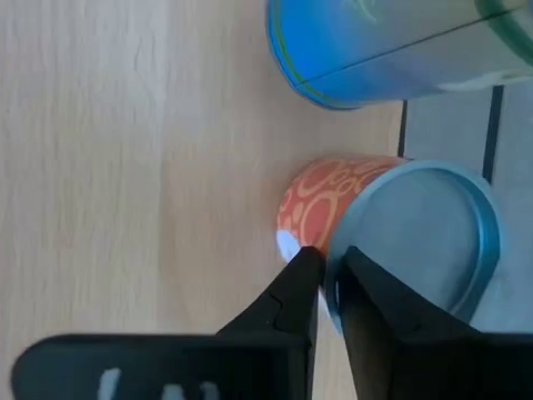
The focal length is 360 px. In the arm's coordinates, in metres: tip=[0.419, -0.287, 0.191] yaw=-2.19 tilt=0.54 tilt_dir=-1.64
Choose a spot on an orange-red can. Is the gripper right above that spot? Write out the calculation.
Orange-red can: at (315, 206)
Going straight down, the gripper lands at: (263, 237)
Error right in the picture ≈ 0.005 m
Error up in the picture ≈ 0.016 m
Picture right, in the arm's axes = (cos(yaw), sin(yaw)) = (cos(-2.19), sin(-2.19)) = (-0.580, -0.814)
Picture up, in the arm's axes = (-sin(yaw), cos(yaw)) = (0.814, -0.580)
Move = error right · picture right + error up · picture up = 0.005 · (-0.580, -0.814) + 0.016 · (0.814, -0.580) = (0.010, -0.013) m
New position = tip + move = (0.419, -0.287) + (0.010, -0.013) = (0.429, -0.300) m
Distance to move = √(0.010² + (-0.013)²) = 0.016 m
Lined up (within 0.02 m)? 0.016 < 0.02, so yes
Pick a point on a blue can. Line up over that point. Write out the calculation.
Blue can: at (399, 50)
Going straight down, the gripper lands at: (263, 237)
Error right in the picture ≈ 0.011 m
Error up in the picture ≈ 0.059 m
Picture right, in the arm's axes = (cos(yaw), sin(yaw)) = (cos(-2.19), sin(-2.19)) = (-0.580, -0.814)
Picture up, in the arm's axes = (-sin(yaw), cos(yaw)) = (0.814, -0.580)
Move = error right · picture right + error up · picture up = 0.011 · (-0.580, -0.814) + 0.059 · (0.814, -0.580) = (0.042, -0.043) m
New position = tip + move = (0.419, -0.287) + (0.042, -0.043) = (0.461, -0.330) m
Distance to move = √(0.042² + (-0.043)²) = 0.060 m
Lined up to begin with (within 0.02 m)? 0.060 ≥ 0.02, so no
